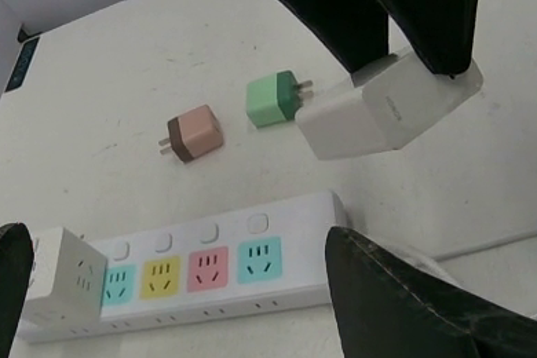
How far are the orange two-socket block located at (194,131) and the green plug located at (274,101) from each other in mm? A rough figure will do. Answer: 80 mm.
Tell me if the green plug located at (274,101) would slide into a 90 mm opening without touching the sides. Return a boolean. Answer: True
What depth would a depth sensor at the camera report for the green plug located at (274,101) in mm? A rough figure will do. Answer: 481 mm.
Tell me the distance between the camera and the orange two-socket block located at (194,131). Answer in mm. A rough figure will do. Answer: 510 mm.
